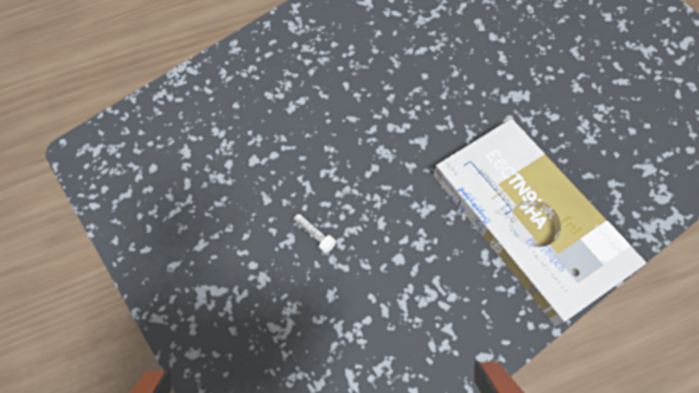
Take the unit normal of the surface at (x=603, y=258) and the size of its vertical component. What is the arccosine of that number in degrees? 0°
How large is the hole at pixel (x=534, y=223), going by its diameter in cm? 2.9 cm
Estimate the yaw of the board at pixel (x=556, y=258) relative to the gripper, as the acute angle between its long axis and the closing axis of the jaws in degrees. 59°
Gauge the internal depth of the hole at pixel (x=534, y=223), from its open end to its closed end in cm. 1.0 cm
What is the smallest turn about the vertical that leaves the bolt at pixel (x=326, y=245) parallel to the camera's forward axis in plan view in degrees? 44°
